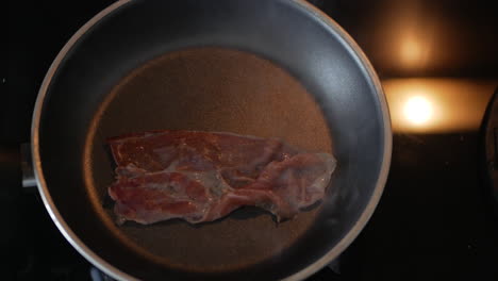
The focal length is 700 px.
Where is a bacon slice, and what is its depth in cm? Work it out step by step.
Pixel: (213, 176)
Edges: (117, 176), (330, 176)
Apparent size = 330 - 117 = 213 px
Actual size ~ 16.0 cm
Depth = focal length * actual size / apparent size = 700 * 16.0 / 213 = 52.6 cm
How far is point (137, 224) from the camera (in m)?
0.520
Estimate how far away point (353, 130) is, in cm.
54.3
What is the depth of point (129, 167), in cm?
52.5
